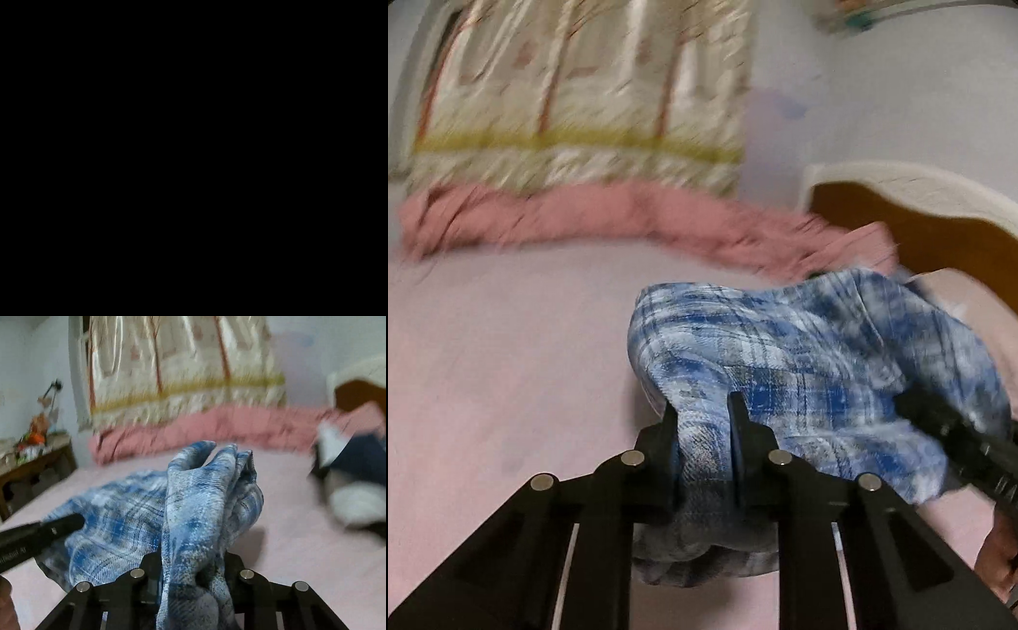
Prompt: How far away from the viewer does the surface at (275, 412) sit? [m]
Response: 0.875 m.

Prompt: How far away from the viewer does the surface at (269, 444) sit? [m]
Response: 0.780 m.

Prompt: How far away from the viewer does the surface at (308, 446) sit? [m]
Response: 0.662 m.

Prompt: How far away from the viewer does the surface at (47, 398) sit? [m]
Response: 1.242 m.

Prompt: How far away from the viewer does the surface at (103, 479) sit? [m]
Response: 0.797 m.

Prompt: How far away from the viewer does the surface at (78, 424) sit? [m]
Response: 1.492 m.

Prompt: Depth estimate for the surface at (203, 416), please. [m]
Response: 1.095 m.

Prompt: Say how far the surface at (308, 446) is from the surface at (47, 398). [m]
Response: 2.044 m.

